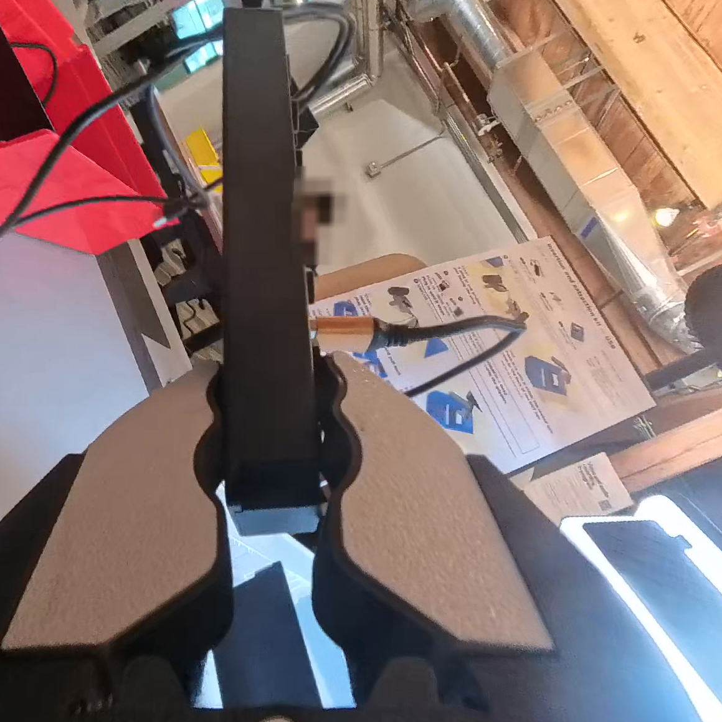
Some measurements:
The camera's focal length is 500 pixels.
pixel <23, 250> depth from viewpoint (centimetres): 39
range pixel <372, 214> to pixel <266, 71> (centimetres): 522
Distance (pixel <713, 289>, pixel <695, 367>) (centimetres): 22
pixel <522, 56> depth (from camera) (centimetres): 359
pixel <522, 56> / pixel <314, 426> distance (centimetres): 409
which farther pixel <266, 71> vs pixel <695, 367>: pixel <695, 367>
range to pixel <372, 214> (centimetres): 521
